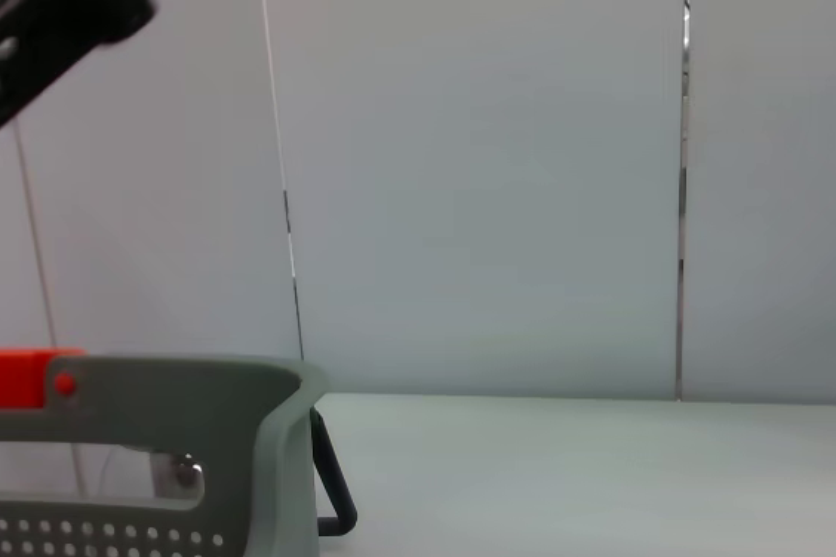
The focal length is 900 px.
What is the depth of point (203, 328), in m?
0.97
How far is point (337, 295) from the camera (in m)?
0.93
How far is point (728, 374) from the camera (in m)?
0.85
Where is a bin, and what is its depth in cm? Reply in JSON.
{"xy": [277, 489], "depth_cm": 25.9}
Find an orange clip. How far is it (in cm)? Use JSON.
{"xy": [33, 378], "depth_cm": 36.6}
